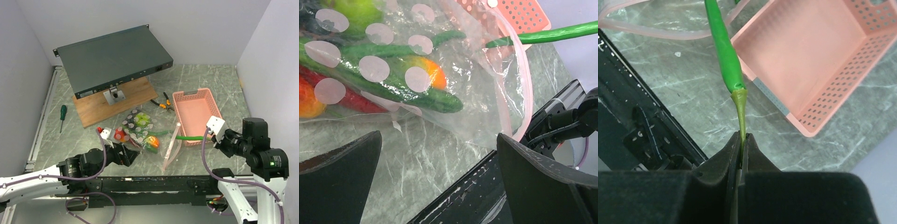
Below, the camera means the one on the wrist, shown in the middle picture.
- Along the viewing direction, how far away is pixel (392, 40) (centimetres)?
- Approximately 20.8 cm.
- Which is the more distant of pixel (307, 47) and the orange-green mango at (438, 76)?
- The orange-green mango at (438, 76).
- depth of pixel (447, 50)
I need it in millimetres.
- Approximately 238 mm.
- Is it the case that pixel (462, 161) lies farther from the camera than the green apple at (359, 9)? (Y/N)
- Y.
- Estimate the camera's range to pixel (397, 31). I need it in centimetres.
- Approximately 21.5 cm.
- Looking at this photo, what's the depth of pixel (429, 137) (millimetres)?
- Approximately 296 mm.
